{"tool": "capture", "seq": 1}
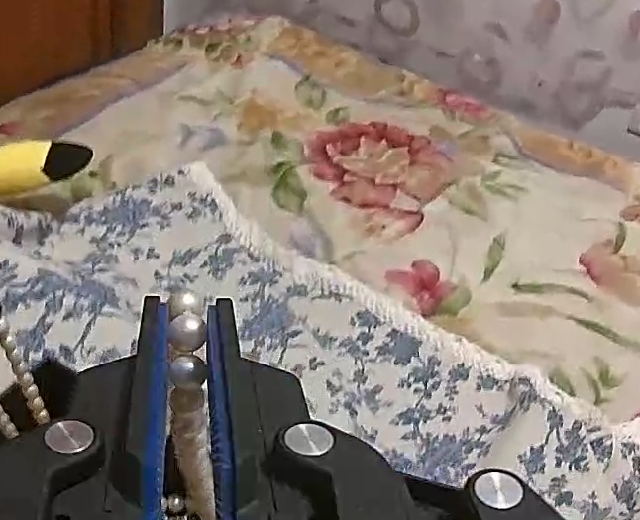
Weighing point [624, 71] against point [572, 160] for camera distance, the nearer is point [572, 160].
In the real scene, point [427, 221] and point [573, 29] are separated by 116.8 cm, point to point.
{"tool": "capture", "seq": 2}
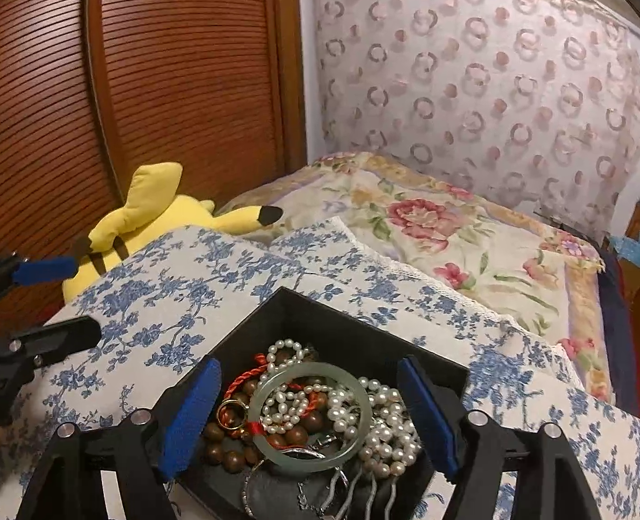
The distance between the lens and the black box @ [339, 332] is 16.9 cm.
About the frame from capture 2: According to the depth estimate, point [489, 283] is 67.4 cm from the camera.
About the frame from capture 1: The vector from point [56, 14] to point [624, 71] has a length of 163.1 cm.
